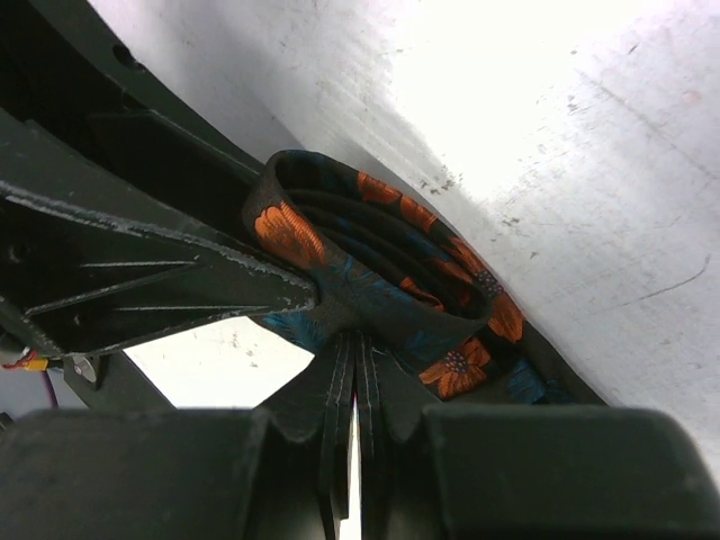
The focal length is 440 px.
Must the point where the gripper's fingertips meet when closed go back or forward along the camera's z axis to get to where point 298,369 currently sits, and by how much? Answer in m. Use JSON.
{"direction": "forward", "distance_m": 0.074}

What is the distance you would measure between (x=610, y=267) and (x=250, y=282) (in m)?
0.104

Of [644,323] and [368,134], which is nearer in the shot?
[644,323]

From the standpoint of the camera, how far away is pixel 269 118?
169 mm

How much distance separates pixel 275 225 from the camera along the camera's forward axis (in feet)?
0.413

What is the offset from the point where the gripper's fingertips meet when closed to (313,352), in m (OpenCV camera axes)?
(-0.012, 0.010, 0.002)

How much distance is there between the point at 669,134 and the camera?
0.107 meters

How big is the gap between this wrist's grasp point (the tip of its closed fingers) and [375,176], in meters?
0.052

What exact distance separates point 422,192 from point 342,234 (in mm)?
33

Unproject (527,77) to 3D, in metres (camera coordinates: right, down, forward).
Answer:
(0.046, -0.051, 0.118)

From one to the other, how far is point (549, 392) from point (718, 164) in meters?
0.079

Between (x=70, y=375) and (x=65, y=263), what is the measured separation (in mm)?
358

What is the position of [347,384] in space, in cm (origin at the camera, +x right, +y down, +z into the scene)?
(-0.2, 2.6, 9.9)

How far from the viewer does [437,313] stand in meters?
0.126

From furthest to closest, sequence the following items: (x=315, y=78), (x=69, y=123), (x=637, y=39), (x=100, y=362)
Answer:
(x=100, y=362)
(x=315, y=78)
(x=69, y=123)
(x=637, y=39)

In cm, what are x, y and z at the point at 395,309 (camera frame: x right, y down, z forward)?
(1.1, 1.2, 12.7)

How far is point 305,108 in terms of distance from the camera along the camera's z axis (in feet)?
0.522

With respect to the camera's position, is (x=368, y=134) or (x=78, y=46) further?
(x=368, y=134)

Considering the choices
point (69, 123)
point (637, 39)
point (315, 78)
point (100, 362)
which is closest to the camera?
point (637, 39)

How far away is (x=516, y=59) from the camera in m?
0.118

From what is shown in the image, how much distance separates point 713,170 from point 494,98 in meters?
0.056

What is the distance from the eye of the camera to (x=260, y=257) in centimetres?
12.6

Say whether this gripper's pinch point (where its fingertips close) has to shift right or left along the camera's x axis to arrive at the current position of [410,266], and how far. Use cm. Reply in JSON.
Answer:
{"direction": "right", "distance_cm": 1.9}

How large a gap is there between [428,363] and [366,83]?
3.61 inches

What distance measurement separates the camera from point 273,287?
0.130 m

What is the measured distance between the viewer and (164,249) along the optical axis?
0.386ft

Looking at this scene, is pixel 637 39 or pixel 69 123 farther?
pixel 69 123
